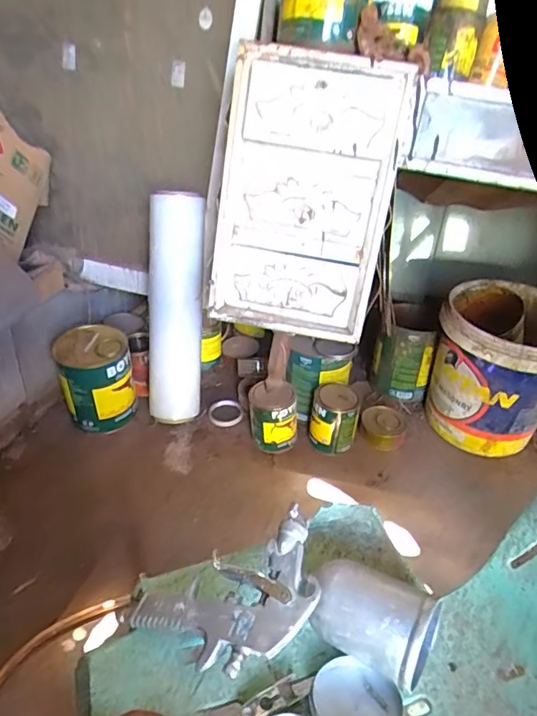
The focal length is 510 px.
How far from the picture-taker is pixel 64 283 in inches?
45.53

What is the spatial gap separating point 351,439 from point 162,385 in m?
0.455

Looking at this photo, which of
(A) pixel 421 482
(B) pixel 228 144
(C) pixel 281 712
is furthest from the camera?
(A) pixel 421 482

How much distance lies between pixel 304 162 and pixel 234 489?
2.212ft

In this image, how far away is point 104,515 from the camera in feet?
3.396

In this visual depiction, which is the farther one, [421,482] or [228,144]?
[421,482]

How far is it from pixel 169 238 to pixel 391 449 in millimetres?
692

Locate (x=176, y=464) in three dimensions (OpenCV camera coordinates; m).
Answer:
(-0.204, 0.236, 1.141)

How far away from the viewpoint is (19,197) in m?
1.136

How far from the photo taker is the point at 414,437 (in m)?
1.238

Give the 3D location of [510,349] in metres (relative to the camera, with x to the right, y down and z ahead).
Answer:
(0.473, -0.016, 1.007)

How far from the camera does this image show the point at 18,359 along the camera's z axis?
1.092 meters

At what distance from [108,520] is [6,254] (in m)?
0.595

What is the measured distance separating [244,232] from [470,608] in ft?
2.444

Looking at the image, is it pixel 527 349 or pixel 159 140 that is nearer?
pixel 527 349

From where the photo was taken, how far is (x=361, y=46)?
34.12 inches

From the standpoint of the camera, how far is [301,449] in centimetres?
117.3

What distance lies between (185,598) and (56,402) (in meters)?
0.962

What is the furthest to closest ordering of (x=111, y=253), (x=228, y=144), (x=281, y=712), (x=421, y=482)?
1. (x=111, y=253)
2. (x=421, y=482)
3. (x=228, y=144)
4. (x=281, y=712)

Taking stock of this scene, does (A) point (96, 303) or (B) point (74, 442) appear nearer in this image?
(B) point (74, 442)

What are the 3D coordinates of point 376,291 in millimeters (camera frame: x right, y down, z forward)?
(216, -133, 1029)

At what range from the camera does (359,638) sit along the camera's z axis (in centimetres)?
43.2

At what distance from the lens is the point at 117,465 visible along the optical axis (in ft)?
3.647
